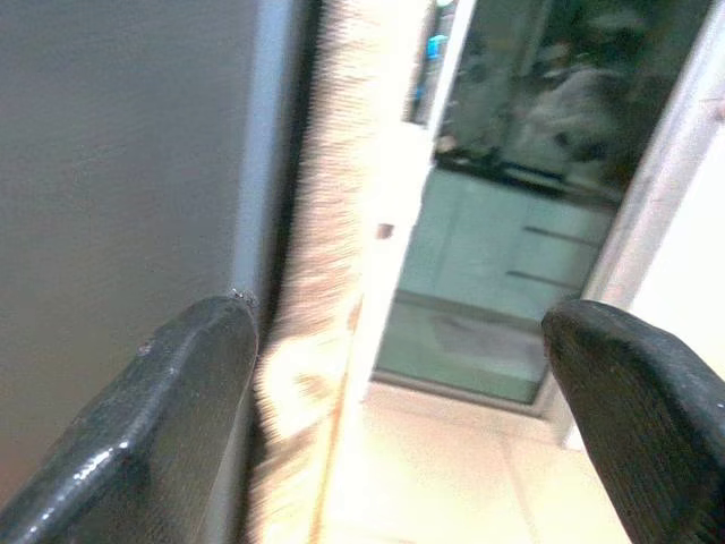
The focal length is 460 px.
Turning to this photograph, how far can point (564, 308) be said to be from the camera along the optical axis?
0.093 metres

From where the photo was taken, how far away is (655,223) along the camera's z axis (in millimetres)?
1075

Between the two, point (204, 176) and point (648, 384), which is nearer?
point (648, 384)

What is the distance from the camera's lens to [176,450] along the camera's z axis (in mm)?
62

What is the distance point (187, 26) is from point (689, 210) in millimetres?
1177

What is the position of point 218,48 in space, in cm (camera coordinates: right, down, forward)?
(-4.7, -7.1, 14.6)

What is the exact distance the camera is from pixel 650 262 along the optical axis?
1075 mm

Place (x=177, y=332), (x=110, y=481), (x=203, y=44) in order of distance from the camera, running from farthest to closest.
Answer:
(x=203, y=44) > (x=177, y=332) > (x=110, y=481)

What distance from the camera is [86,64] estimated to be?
0.148m

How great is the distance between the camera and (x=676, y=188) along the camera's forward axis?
3.371ft

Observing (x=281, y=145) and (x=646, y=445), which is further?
(x=281, y=145)

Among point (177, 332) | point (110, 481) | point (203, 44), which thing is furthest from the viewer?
point (203, 44)

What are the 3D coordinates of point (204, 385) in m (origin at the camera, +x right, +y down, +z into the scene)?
(-0.025, 0.018, 0.071)

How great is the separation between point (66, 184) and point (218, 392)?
131 mm

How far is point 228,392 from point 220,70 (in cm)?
11.1

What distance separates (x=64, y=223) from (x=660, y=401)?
7.48 inches

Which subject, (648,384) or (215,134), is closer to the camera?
(648,384)

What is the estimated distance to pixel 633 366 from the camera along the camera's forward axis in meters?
0.069

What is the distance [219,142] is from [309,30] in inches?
2.19

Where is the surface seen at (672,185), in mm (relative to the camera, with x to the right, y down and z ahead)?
(700, -193, 1040)

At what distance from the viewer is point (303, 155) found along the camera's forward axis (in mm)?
189

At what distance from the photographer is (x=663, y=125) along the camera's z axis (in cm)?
106.9

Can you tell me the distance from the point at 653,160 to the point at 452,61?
0.535 m
